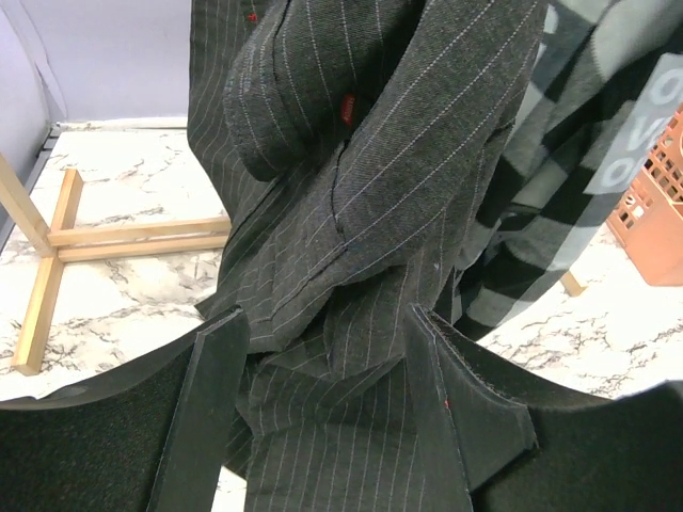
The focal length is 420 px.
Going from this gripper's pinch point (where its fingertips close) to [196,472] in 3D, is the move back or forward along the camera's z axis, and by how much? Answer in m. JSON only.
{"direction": "back", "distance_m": 0.054}

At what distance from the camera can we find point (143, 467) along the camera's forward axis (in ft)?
0.232

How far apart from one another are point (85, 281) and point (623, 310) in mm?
625

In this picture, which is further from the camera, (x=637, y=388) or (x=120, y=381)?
(x=637, y=388)

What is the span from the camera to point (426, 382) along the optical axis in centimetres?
11.2

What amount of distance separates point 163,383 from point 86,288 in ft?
1.441

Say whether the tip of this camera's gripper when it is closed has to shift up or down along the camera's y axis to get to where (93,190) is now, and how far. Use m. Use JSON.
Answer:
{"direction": "up", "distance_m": 0.111}

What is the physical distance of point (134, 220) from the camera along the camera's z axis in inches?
20.27

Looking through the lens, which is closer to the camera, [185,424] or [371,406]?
[185,424]

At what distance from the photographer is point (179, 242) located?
476 millimetres

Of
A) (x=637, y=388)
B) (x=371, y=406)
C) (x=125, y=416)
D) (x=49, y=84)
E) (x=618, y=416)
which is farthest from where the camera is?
(x=49, y=84)

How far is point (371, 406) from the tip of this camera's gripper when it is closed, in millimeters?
158

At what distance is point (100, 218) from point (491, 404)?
55.8 cm

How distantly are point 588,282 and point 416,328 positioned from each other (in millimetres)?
494

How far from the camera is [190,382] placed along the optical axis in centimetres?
9.2

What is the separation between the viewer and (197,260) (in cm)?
48.2

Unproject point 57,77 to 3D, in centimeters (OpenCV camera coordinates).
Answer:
(-41.1, -26.3, 59.0)

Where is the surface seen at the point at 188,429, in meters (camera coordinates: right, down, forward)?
(-0.034, 0.037, 0.091)

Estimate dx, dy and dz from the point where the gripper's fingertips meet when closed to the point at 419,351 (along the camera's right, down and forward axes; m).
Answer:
(0.029, 0.007, -0.029)

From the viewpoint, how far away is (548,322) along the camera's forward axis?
18.94 inches

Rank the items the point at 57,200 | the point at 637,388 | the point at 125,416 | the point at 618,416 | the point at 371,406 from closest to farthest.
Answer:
the point at 618,416, the point at 125,416, the point at 371,406, the point at 637,388, the point at 57,200

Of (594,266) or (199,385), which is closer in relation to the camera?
(199,385)

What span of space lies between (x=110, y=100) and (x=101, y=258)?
0.977 feet

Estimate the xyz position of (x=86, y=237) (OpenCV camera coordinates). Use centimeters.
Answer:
(-27.8, -2.6, 44.7)

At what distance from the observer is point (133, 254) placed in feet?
1.555

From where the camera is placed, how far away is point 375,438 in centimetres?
29.7

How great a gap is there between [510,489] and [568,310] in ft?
1.625
